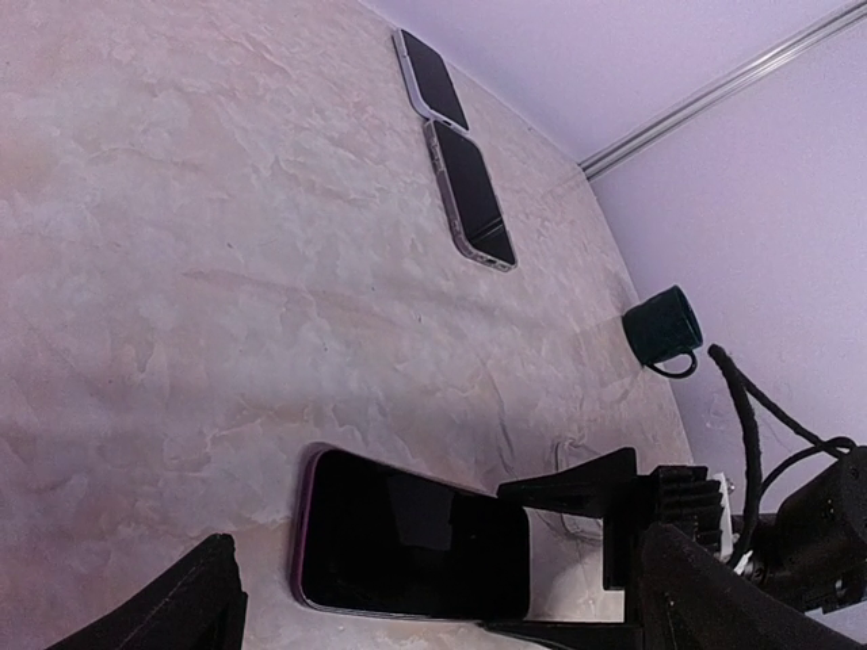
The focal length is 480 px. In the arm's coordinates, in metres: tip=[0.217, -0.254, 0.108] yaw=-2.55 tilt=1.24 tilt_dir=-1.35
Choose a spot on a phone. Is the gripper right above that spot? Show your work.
Phone: pixel (396, 542)
Where the gripper would land: (243, 576)
Gap right in the picture ≈ 0.070 m
Gap up in the picture ≈ 0.025 m
Picture right, in the arm's axes = (cos(yaw), sin(yaw)) = (cos(-2.55), sin(-2.55)) = (-0.830, -0.558)
Picture up, in the arm's axes = (-sin(yaw), cos(yaw)) = (0.558, -0.830)
Move = gap right · picture right + gap up · picture up = 0.070 · (-0.830, -0.558) + 0.025 · (0.558, -0.830) = (-0.044, -0.060) m
Goal = tip + move = (0.217, -0.254) + (-0.044, -0.060) = (0.173, -0.314) m
Distance to move = √((-0.044)² + (-0.060)²) = 0.074 m
Lined up (within 0.02 m)? 0.074 ≥ 0.02, so no
